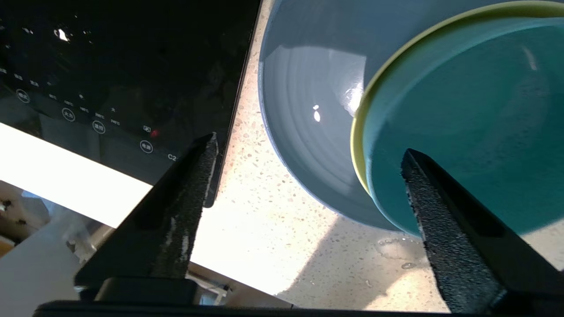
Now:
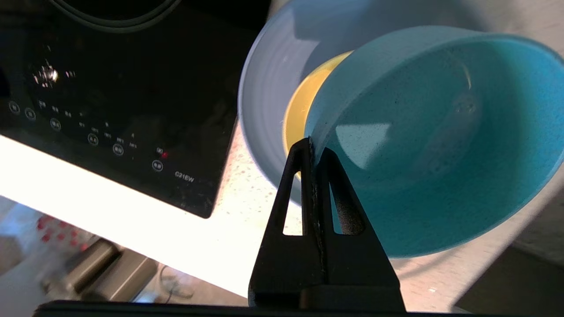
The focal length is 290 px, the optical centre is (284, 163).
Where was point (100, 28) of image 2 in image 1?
out of view
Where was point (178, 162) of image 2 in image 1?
[169, 142]
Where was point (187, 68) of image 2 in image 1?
[170, 20]
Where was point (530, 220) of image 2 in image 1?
out of view
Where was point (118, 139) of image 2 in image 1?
[97, 114]
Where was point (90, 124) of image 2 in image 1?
[62, 96]
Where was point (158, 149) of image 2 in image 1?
[145, 128]
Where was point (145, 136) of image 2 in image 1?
[127, 111]
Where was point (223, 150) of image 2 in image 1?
[223, 129]
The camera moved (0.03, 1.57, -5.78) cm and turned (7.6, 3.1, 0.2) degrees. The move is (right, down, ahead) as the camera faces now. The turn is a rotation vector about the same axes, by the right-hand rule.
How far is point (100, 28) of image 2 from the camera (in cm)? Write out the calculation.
Same point in image 1: out of view, so can't triangulate
Depth by eye ≈ 24.2 cm
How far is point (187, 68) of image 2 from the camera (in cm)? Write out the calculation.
Same point in image 1: (170, 20)
Lens distortion: small
With the camera's turn undone = (170, 20) rotated by (-7.6, -3.1, -0.2) degrees = (158, 63)
Disparity in x = 158 − 187 = -29 px
Pixels from centre = 158 − 284 = -126 px
Depth = (focal length × move right − pixels from centre × move ahead) / disparity = (290 × 0.03 − (-126) × (-5.78)) / (-29) = (8.7 − 728.28) / (-29) = -719.58 / (-29) = 24.8 cm
